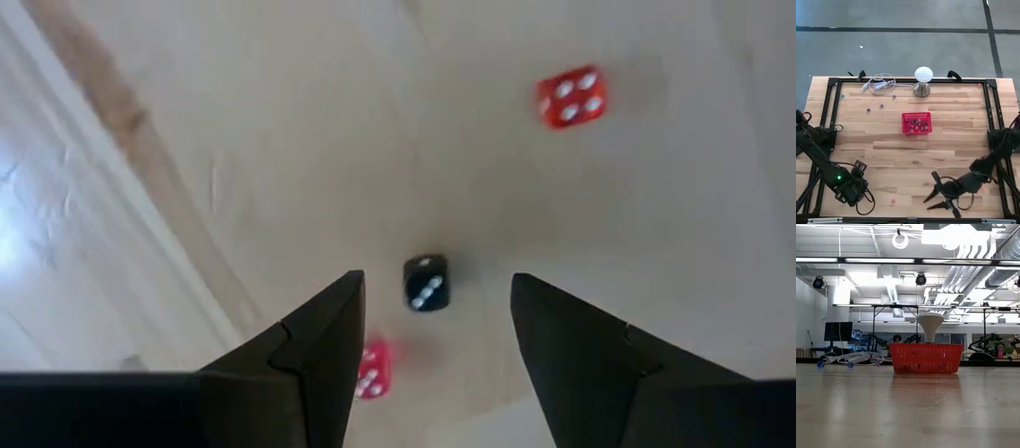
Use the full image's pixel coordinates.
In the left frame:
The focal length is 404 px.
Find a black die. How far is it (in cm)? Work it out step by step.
Pixel: (424, 282)
Edges: (426, 254), (426, 311)
Apparent size = 311 − 254 = 57 px
Actual size ≈ 1.8 cm
Distance = focal length × actual size / apparent size = 404 × 1.8 / 57 = 12.8 cm
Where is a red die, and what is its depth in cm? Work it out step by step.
Pixel: (571, 96)
Edges: (565, 73), (579, 124)
Apparent size = √((579 − 565)² + (124 − 73)²) = 53 px
Actual size ≈ 1.5 cm
Distance = focal length × actual size / apparent size = 404 × 1.5 / 53 = 11.4 cm
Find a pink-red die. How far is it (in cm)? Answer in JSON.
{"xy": [372, 366], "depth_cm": 13.5}
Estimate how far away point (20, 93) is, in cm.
13.1
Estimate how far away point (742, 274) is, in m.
0.123
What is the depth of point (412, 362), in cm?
14.3
